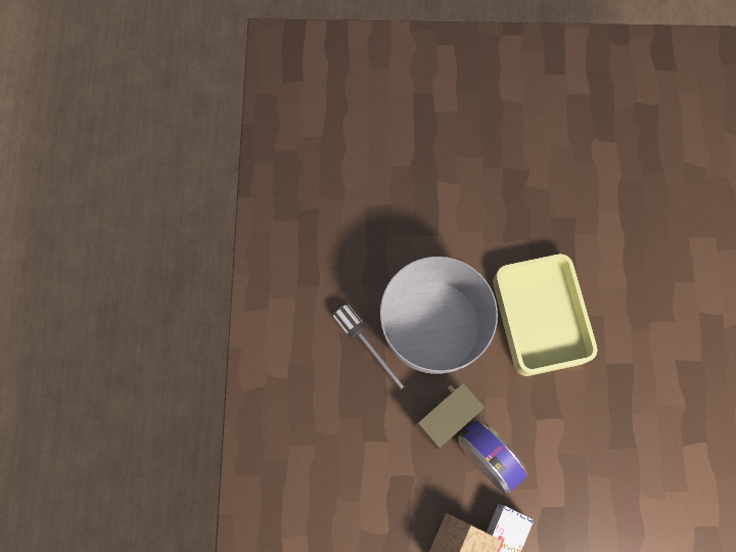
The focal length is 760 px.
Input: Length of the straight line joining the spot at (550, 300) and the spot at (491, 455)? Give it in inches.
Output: 9.0
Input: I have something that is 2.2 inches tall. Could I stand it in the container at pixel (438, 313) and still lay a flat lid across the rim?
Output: Yes
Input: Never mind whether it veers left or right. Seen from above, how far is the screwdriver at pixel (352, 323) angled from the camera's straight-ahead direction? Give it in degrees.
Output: 38
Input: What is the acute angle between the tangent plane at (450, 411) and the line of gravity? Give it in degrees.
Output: 90
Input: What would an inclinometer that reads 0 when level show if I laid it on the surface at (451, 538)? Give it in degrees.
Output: 72
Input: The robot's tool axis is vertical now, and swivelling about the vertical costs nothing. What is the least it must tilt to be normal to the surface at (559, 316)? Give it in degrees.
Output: 0
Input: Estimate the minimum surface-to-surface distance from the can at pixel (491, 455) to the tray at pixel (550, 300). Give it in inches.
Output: 3.2
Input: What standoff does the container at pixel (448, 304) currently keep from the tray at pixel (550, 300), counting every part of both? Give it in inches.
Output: 1.0
